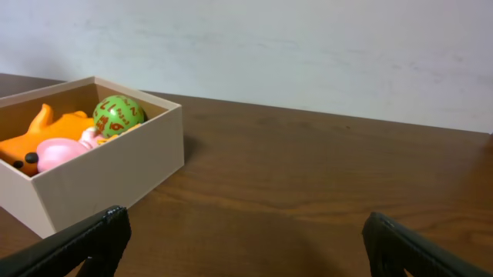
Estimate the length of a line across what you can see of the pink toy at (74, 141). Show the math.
Physical size ≈ 7.5 cm
Opposite edges: (39, 159), (96, 131)
Apparent size = √((96 - 39)² + (159 - 131)²) = 64 px
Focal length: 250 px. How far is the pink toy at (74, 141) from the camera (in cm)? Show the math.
Distance from the camera = focal length · physical size / apparent size = 250 · 7.5 / 64 = 29.3 cm
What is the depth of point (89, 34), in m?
0.572
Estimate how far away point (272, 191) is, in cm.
35.5
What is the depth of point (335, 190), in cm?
36.8
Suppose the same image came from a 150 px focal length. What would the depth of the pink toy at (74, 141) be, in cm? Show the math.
Distance from the camera = focal length · physical size / apparent size = 150 · 7.5 / 64 = 17.6 cm
